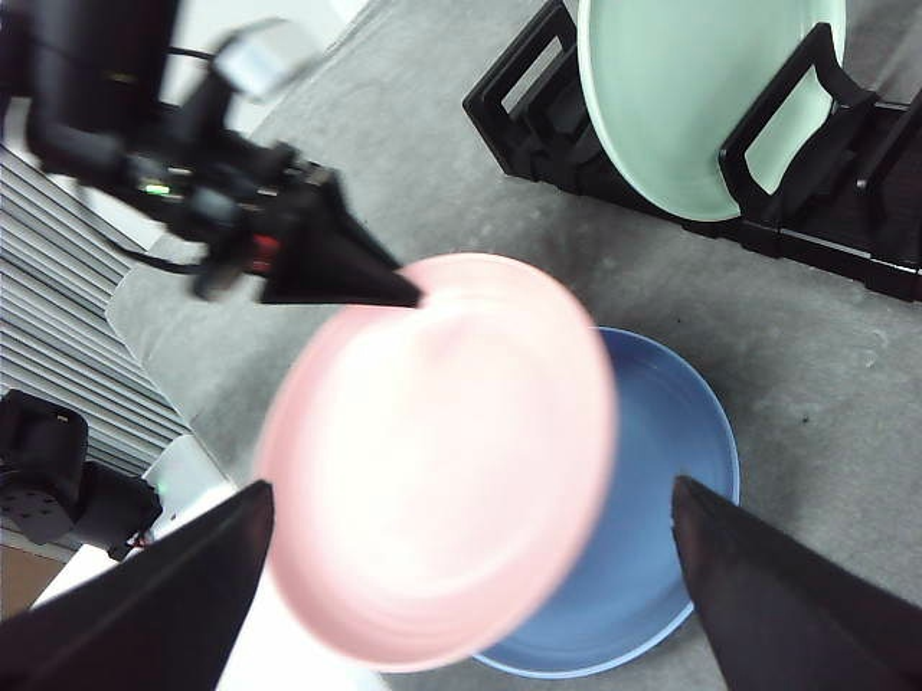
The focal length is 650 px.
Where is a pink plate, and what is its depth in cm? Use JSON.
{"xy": [437, 445], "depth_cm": 33.8}
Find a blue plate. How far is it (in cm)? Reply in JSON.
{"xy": [623, 601], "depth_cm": 32.5}
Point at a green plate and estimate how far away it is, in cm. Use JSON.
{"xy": [673, 71], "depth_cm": 37.3}
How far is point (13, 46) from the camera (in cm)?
28.5
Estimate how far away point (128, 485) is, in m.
0.538
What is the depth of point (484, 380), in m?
0.338
